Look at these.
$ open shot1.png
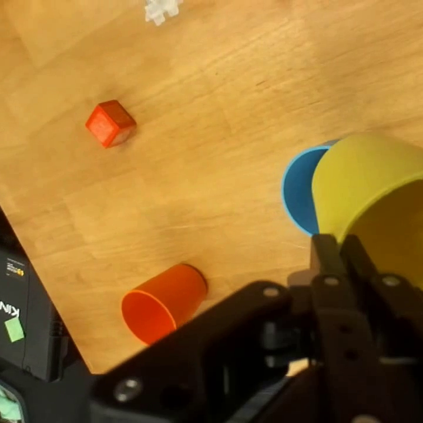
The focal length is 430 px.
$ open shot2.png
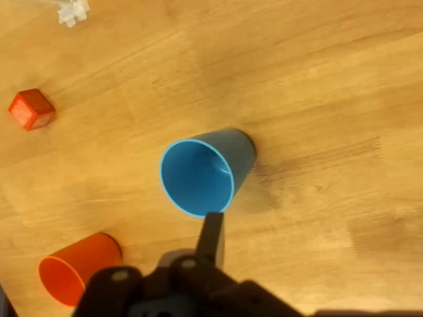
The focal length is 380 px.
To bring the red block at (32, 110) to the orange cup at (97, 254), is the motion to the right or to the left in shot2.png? right
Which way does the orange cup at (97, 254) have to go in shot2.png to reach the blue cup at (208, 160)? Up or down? up
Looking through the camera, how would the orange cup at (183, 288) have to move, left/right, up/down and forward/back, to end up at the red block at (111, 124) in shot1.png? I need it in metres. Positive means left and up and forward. +0.072, +0.182, -0.031
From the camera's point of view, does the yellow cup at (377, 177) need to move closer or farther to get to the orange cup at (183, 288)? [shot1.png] farther
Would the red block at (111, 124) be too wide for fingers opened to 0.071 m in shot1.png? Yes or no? No.
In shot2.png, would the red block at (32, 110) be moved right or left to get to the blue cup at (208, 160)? right
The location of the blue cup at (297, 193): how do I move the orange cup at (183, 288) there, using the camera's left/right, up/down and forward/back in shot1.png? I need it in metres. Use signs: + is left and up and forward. -0.118, +0.101, -0.141
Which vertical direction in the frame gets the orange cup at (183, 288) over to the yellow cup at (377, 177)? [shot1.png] up
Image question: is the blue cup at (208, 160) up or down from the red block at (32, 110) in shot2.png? down
